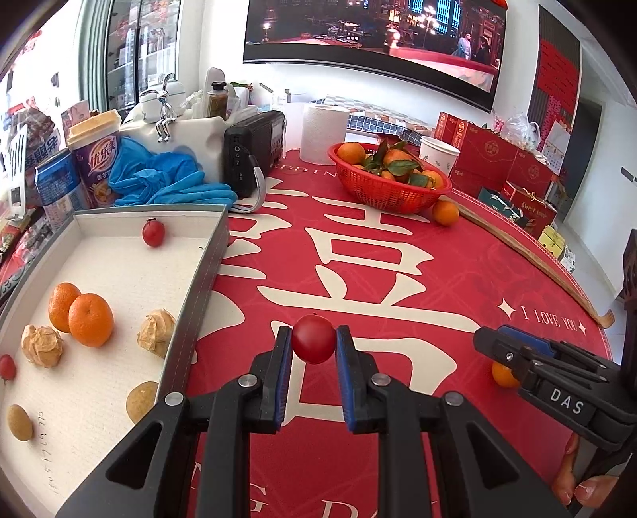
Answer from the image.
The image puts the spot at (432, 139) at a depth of 13.3 inches.
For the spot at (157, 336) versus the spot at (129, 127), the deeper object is the spot at (129, 127).
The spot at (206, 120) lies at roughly 8.1 inches from the camera.
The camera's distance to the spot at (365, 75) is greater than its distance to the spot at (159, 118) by 42.1 inches.
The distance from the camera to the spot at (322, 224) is 9.7 inches.
